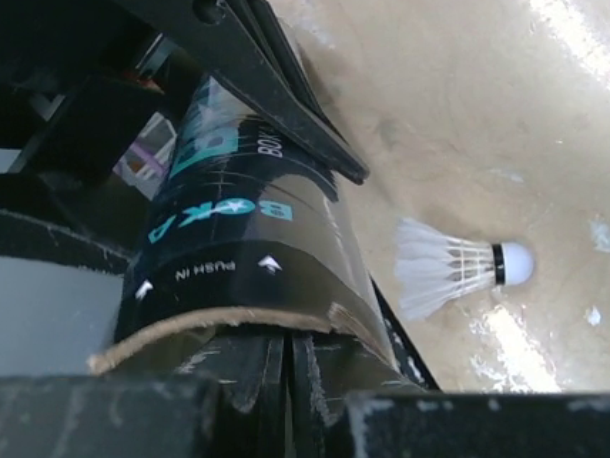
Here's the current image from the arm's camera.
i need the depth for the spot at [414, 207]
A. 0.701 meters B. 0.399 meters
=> B. 0.399 meters
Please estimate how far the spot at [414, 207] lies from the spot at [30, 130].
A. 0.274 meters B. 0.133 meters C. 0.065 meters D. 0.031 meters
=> A. 0.274 meters
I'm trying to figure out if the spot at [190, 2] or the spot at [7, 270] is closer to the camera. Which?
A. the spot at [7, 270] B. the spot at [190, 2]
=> B. the spot at [190, 2]
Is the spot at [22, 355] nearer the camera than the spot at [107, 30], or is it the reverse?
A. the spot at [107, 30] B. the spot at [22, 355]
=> A. the spot at [107, 30]
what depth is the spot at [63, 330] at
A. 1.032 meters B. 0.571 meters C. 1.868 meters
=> B. 0.571 meters
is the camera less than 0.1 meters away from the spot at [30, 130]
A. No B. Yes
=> A. No
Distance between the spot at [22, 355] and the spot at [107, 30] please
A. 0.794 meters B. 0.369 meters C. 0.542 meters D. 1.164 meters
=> C. 0.542 meters
